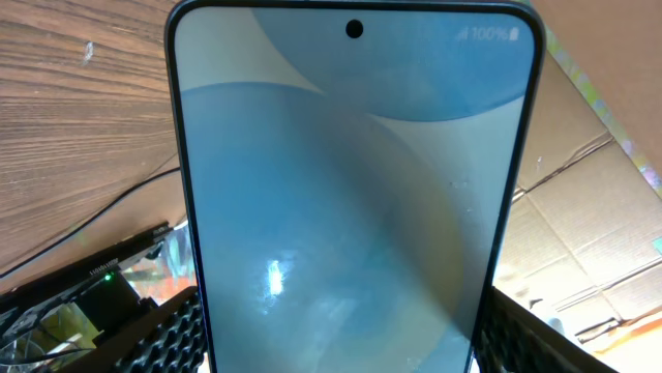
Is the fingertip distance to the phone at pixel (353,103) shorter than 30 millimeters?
No
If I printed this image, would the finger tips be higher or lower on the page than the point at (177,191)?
Lower
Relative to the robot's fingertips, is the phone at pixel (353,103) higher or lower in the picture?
Higher
